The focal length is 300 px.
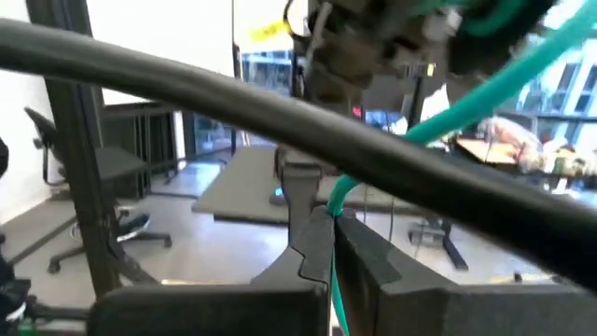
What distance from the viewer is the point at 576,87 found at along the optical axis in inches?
125.60

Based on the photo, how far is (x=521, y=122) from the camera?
8.008 feet

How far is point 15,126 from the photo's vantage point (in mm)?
2286

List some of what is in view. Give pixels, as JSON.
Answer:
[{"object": "single green strand", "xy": [334, 211]}]

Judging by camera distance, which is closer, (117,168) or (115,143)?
(117,168)

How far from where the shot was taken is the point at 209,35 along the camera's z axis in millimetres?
2908

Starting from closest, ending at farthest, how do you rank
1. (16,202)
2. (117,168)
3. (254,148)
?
(254,148), (117,168), (16,202)

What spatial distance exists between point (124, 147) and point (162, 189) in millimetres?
601

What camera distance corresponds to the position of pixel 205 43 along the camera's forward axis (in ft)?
9.509

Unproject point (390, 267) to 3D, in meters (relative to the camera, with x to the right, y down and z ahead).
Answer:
(0.018, 0.021, 0.064)

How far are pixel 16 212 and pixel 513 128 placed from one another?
12.558 ft

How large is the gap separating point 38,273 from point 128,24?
6.062 ft

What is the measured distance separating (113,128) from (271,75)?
164.5 centimetres

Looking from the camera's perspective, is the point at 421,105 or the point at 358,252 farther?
the point at 421,105

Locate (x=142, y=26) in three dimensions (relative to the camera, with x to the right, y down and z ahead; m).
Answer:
(-1.307, -1.148, 2.402)

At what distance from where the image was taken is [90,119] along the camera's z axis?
0.464 metres

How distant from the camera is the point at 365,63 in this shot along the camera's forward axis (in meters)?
0.208

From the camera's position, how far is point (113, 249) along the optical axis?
532 mm
